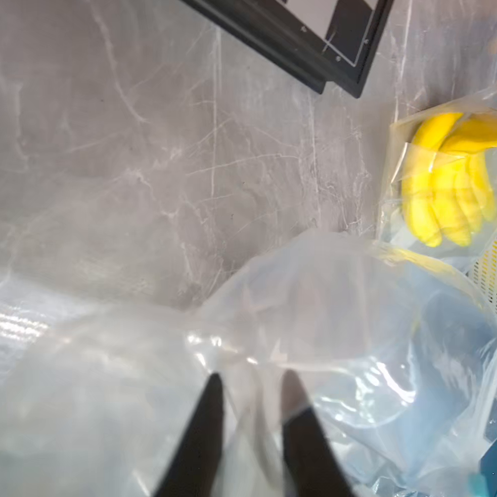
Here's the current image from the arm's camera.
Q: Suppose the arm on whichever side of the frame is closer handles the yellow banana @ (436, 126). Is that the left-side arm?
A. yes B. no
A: B
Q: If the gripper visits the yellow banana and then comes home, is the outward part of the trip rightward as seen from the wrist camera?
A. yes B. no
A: A
